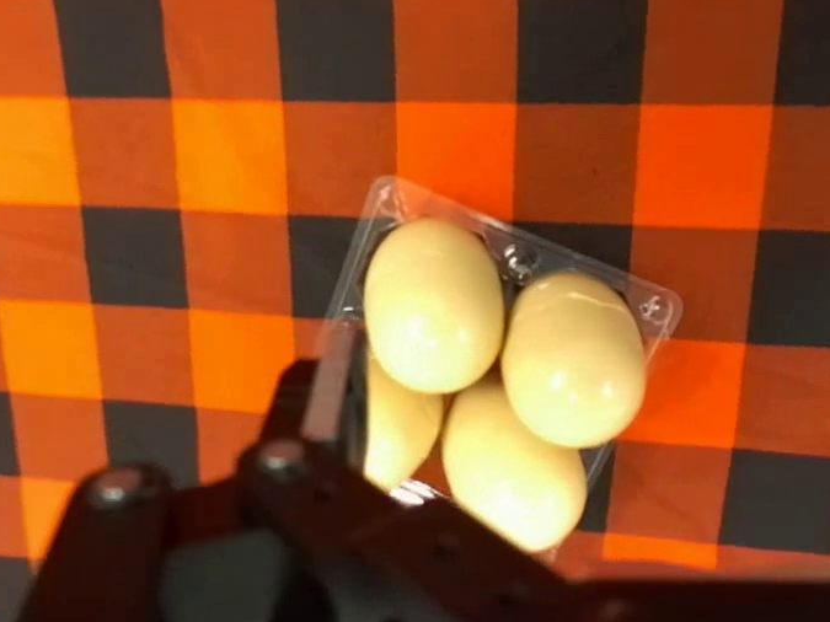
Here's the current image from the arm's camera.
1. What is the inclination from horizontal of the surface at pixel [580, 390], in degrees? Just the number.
19
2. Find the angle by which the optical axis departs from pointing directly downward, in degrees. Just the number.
24
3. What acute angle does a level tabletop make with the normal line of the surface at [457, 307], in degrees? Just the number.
52
